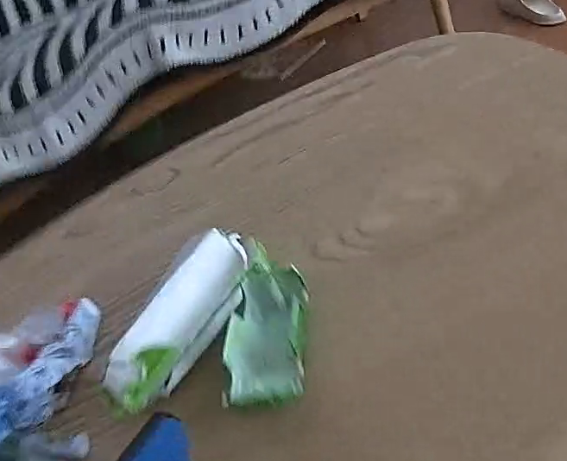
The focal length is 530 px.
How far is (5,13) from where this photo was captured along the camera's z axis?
1.269m

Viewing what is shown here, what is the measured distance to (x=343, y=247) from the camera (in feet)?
0.954

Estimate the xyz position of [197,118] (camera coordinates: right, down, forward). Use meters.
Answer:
(-0.270, -0.337, 1.578)

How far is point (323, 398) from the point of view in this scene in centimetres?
22.8

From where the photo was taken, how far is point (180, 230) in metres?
0.368

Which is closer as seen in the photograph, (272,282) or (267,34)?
(272,282)

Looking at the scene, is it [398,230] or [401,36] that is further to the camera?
[401,36]

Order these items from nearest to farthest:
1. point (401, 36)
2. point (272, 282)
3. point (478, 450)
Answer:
point (478, 450) → point (272, 282) → point (401, 36)

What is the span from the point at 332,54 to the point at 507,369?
4.885ft

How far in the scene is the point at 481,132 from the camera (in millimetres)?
317

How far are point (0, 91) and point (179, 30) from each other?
0.413 meters

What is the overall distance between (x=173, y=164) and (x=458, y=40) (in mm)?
264

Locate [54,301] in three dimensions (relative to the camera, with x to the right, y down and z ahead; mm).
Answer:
(-177, 50, 375)

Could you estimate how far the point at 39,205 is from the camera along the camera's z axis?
5.231ft

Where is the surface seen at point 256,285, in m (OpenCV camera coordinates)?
(-0.013, 0.027, 0.261)

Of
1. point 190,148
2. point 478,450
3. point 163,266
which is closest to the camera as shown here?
point 478,450

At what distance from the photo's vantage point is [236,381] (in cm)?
22.4

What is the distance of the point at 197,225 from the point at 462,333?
0.668ft

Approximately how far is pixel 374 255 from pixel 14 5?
4.759 ft

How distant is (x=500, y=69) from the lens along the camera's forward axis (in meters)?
0.364

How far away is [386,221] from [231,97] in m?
1.388

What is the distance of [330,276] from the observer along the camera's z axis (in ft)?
0.916

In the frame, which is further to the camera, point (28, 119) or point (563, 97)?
point (28, 119)
